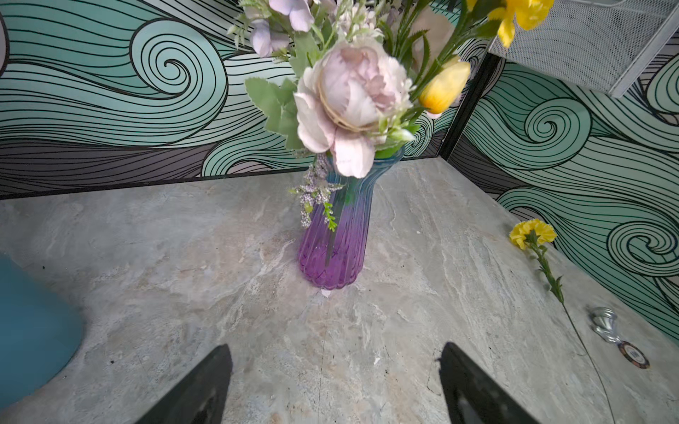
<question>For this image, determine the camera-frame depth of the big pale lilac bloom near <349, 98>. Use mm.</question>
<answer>118 millimetres</answer>
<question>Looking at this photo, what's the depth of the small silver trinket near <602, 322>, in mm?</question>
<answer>404 millimetres</answer>
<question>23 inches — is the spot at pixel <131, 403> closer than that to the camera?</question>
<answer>yep</answer>
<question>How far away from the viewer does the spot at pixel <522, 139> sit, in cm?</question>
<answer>63.8 centimetres</answer>
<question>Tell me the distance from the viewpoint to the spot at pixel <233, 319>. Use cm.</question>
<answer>32.1 centimetres</answer>
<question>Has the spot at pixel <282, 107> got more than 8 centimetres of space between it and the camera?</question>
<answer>yep</answer>
